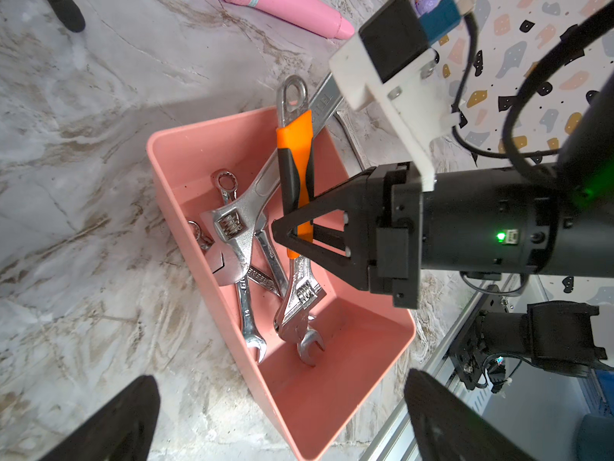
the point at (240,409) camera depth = 22.8cm
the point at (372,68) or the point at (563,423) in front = the point at (372,68)
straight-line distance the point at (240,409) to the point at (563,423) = 73.6cm
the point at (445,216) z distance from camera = 14.5cm
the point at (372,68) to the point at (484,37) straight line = 60.8cm
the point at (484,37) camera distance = 57.1cm
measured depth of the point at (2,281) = 15.5cm
